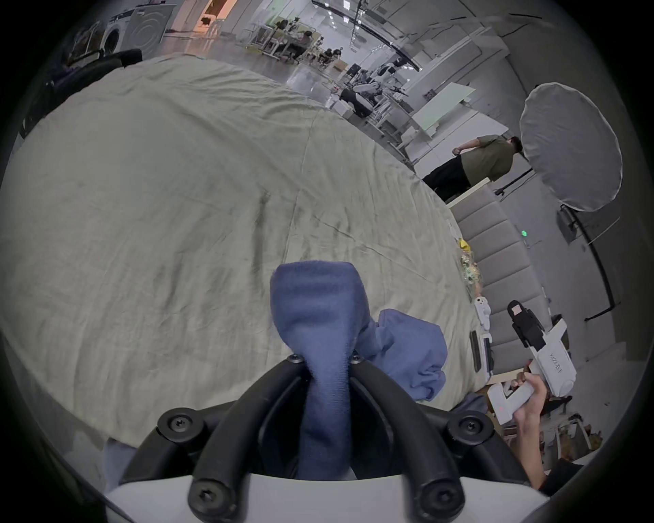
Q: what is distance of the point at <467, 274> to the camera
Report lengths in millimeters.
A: 707 mm
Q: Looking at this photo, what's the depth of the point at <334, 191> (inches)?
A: 17.0 in
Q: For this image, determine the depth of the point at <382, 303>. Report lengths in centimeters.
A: 35.9 cm
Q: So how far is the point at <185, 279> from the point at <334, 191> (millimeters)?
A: 357 mm
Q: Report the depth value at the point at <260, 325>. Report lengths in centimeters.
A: 22.0 cm
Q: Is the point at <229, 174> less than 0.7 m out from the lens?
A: yes
